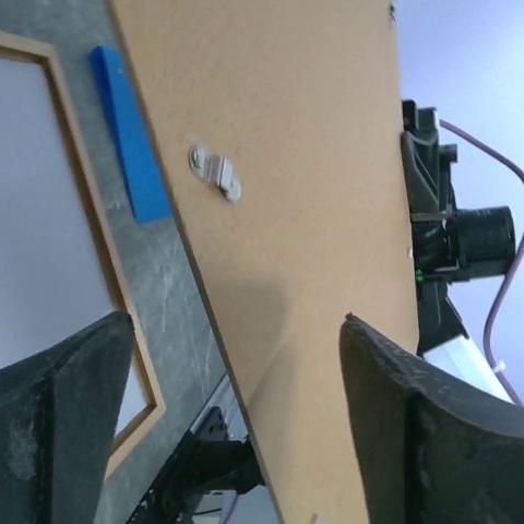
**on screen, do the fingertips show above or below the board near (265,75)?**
Below.

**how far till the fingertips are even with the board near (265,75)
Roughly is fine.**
Approximately 6 centimeters.

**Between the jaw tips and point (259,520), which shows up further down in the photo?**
Point (259,520).

